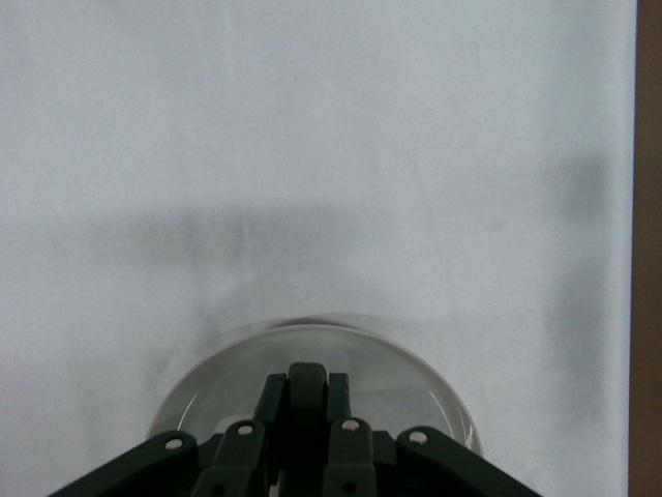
**What's the distance to the point at 639,224 from the camera position (cm)? Format: JSON**
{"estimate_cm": 20.4}

**Can you tell how far the white cloth @ 331,156 is from the camera (cm)? Format: JSON**
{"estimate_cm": 19.9}

**What is the depth value of the point at 381,49 (cm)? Format: JSON**
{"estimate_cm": 19.2}

